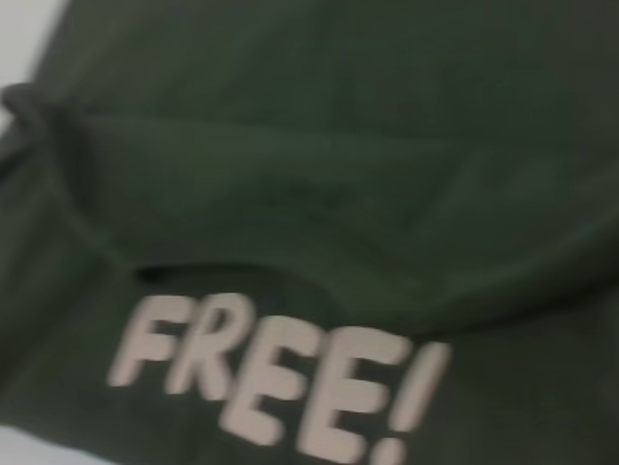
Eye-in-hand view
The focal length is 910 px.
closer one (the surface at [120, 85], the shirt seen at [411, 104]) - The shirt seen at [411, 104].
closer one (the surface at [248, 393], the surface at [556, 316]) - The surface at [556, 316].
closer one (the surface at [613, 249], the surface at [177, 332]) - The surface at [613, 249].
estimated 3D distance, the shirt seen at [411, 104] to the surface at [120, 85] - 21.0 centimeters.
